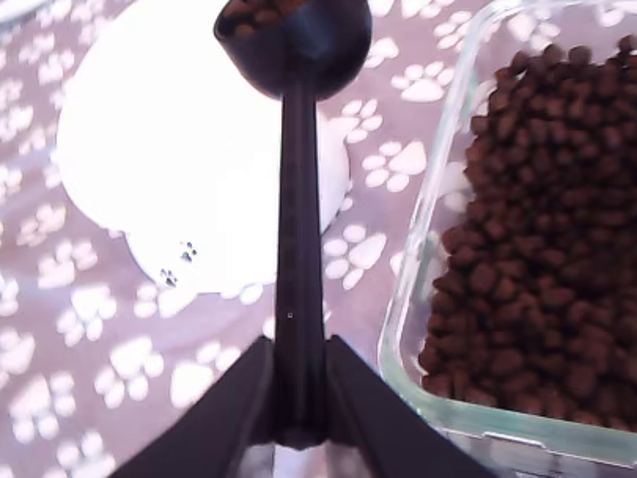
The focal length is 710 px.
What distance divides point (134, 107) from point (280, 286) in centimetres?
25.0

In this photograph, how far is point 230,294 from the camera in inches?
12.81

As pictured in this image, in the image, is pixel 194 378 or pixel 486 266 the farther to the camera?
pixel 194 378

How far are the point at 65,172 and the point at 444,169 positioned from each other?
178 mm

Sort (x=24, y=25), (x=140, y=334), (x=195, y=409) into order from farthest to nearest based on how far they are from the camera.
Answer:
(x=24, y=25) > (x=140, y=334) > (x=195, y=409)

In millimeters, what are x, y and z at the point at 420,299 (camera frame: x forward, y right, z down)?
(225, 32, 19)

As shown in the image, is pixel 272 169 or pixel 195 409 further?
pixel 272 169

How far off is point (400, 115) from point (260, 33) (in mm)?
180

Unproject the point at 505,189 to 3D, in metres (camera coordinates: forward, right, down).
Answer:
(0.258, 0.067, -0.018)

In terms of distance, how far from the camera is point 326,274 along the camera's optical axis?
1.033ft

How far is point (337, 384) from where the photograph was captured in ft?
0.362

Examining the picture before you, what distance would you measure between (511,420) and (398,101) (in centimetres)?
21.6

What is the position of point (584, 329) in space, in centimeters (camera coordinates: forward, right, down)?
(21.8, 7.9, 2.7)

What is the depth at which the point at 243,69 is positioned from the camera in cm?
20.4

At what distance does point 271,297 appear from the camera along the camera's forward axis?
12.43 inches

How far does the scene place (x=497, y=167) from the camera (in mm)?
263

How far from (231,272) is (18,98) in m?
0.276

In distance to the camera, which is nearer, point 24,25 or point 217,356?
point 217,356

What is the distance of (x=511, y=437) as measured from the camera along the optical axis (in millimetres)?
186

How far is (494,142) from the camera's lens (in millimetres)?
273

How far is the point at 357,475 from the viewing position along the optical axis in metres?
0.097

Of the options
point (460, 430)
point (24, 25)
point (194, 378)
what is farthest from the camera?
point (24, 25)

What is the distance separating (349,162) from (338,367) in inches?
9.61
